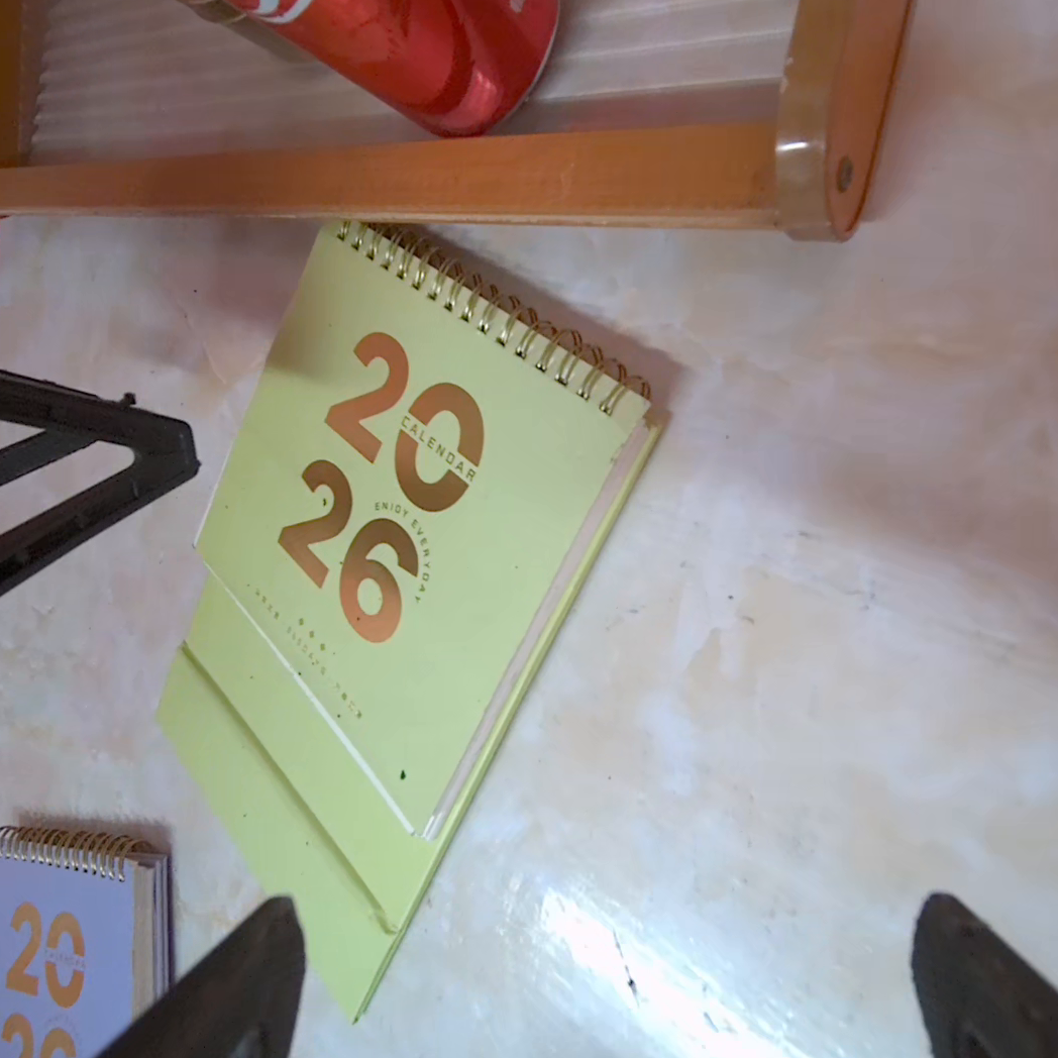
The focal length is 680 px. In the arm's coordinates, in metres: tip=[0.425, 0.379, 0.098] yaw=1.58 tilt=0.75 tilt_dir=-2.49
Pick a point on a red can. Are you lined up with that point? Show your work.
Red can: at (438, 35)
Going straight down, the gripper lands at: (765, 813)
Gap right in the image ≈ -0.070 m
Gap up in the image ≈ 0.188 m
Image right, in the arm's axes = (cos(yaw), sin(yaw)) = (cos(1.58), sin(1.58)) = (-0.009, 1.000)
Image up, in the arm's axes = (-sin(yaw), cos(yaw)) = (-1.000, -0.009)
Move = gap right × image right + gap up × image up = -0.070 × (-0.009, 1.000) + 0.188 × (-1.000, -0.009) = (-0.187, -0.072) m
Target = tip + move = (0.425, 0.379) + (-0.187, -0.072) = (0.238, 0.307) m
Distance to move = √((-0.187)² + (-0.072)²) = 0.200 m
Lined up (within 0.02 m)? 0.200 ≥ 0.02, so no
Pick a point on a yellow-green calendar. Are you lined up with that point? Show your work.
Yellow-green calendar: at (445, 443)
Going straight down, the gripper lands at: (765, 813)
Gap right in the image ≈ -0.091 m
Gap up in the image ≈ 0.094 m
Image right, in the arm's axes = (cos(yaw), sin(yaw)) = (cos(1.58), sin(1.58)) = (-0.009, 1.000)
Image up, in the arm's axes = (-sin(yaw), cos(yaw)) = (-1.000, -0.009)
Move = gap right × image right + gap up × image up = -0.091 × (-0.009, 1.000) + 0.094 × (-1.000, -0.009) = (-0.093, -0.092) m
Target = tip + move = (0.425, 0.379) + (-0.093, -0.092) = (0.332, 0.287) m
Distance to move = √((-0.093)² + (-0.092)²) = 0.131 m
Lined up (within 0.02 m)? 0.131 ≥ 0.02, so no
